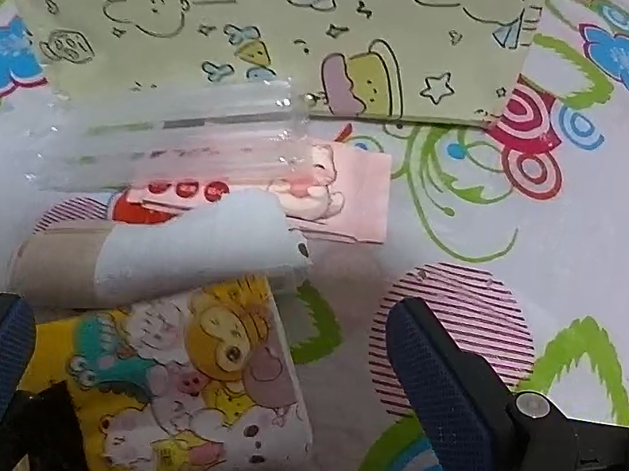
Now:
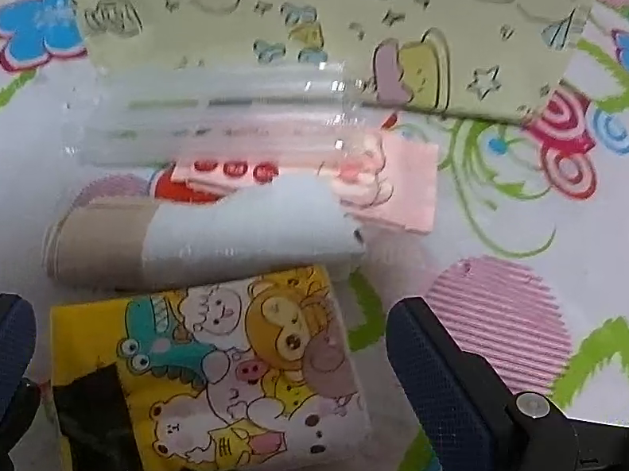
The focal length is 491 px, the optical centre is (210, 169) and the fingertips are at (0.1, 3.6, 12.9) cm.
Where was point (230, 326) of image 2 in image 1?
[171, 340]
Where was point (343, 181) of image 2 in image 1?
[292, 196]
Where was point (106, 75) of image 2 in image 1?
[65, 101]
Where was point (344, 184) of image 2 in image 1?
[294, 199]
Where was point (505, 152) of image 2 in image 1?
[464, 157]
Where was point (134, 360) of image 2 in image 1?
[83, 377]
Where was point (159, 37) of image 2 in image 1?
[111, 63]
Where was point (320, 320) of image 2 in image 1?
[260, 330]
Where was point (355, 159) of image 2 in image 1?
[304, 173]
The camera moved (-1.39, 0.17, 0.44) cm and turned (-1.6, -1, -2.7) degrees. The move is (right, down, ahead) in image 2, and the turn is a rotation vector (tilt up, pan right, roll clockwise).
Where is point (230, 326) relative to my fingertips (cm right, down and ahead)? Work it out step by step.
Match in image 1: (171, 340)
Lens distortion: small
Without the rotation = (171, 340) rotated by (1.6, 1, 2.7) degrees = (172, 323)
Disparity in x = 172 − 230 = -58 px
Pixels from centre = 172 − 210 = -38 px
Depth = (focal length × move right − pixels from centre × move ahead) / disparity = (491 × (-1.39) − (-38) × 0.44) / (-58) = (-682.49 − (-16.72)) / (-58) = -665.77 / (-58) = 11.5 cm
Right of the camera = (x − centre x) × depth / focal length = (230 − 210) × 11.5 / 491 = 0.5 cm
Down from the camera = (y − centre y) × depth / focal length = (326 − 169) × 11.5 / 491 = 3.7 cm
Offset = (right, down, depth) − fingertips = (0.5, 3.7, 11.5) − (0.1, 3.6, 12.9) = (0.4, 0.1, -1.4) cm
Between the fingers? yes
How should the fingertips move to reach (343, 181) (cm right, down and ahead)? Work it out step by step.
Match in image 1: (292, 196)
Lens distortion: small
Without the rotation = (292, 196) rotated by (1.6, 1, 2.7) degrees = (300, 186)
Disparity in x = 300 − 343 = -43 px
Pixels from centre = 300 − 210 = 90 px
Depth = (focal length × move right − pixels from centre × move ahead) / disparity = (491 × (-1.39) − 90 × 0.44) / (-43) = (-682.49 − 39.6) / (-43) = -722.09 / (-43) = 16.8 cm
Right of the camera = (x − centre x) × depth / focal length = (343 − 210) × 16.8 / 491 = 4.6 cm
Down from the camera = (y − centre y) × depth / focal length = (181 − 169) × 16.8 / 491 = 0.4 cm
Offset = (right, down, depth) − fingertips = (4.6, 0.4, 16.8) − (0.1, 3.6, 12.9) = (4.5, -3.2, 3.9) cm
Between the fingers? no
